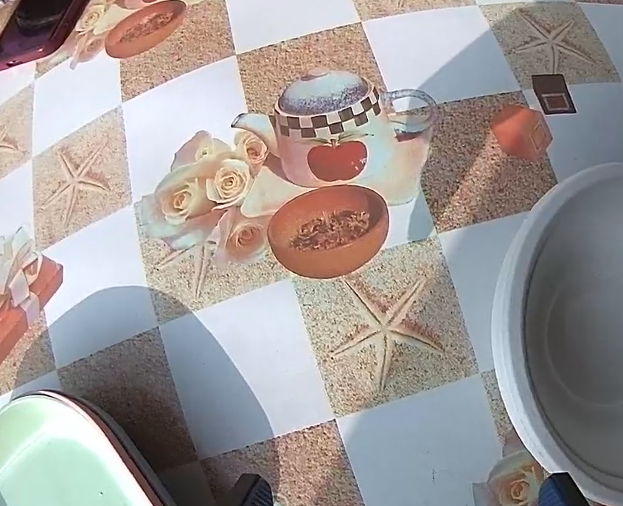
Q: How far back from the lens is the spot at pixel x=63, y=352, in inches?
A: 7.9 in
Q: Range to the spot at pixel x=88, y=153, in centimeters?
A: 22.1 cm
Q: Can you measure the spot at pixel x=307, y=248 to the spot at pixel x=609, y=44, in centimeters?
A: 20.6 cm
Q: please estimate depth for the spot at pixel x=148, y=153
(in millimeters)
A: 215 mm
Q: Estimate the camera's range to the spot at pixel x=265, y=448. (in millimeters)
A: 180 mm
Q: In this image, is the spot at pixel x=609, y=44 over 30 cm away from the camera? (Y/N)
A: N
